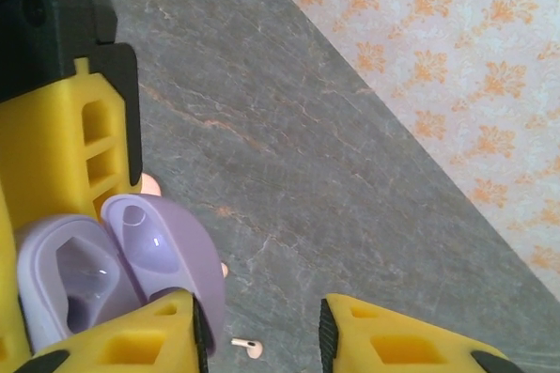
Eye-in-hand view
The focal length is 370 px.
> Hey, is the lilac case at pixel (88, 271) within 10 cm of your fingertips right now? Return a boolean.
True
